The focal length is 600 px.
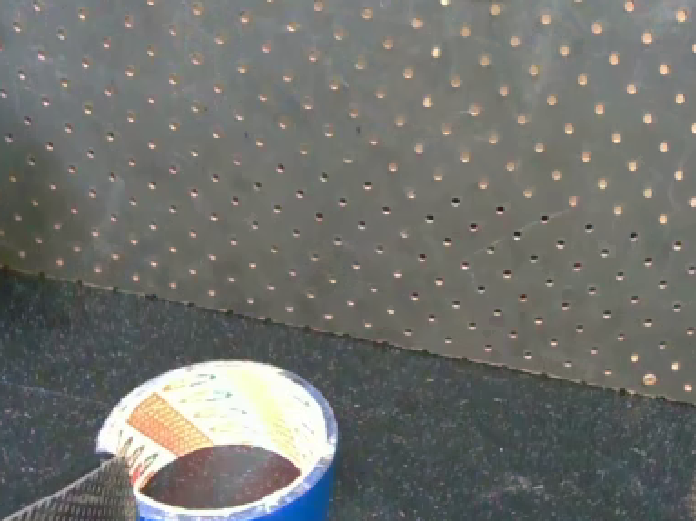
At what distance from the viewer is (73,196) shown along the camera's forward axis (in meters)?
0.389

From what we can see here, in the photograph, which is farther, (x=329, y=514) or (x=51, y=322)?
(x=51, y=322)

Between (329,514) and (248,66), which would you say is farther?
(248,66)

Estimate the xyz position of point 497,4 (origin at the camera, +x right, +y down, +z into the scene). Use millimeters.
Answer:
(75, -128, 294)

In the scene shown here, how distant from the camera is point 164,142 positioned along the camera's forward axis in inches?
14.23

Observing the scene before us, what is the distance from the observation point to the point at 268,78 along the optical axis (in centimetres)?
33.3

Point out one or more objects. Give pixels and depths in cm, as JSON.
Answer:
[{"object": "tape roll", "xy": [220, 458], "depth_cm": 29.4}]

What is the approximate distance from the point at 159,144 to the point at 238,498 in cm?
20.6

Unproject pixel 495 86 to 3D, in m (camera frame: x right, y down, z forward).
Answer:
(0.078, -0.091, 0.308)

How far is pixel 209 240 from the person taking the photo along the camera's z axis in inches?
14.98

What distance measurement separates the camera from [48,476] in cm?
27.8

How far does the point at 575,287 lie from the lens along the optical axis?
0.340m

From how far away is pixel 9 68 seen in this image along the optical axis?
0.364 metres

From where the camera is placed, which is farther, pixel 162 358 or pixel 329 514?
pixel 162 358

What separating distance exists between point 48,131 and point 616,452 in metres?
0.379

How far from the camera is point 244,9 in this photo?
1.057 feet

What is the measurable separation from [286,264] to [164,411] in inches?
5.17

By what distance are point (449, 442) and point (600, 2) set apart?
9.32 inches
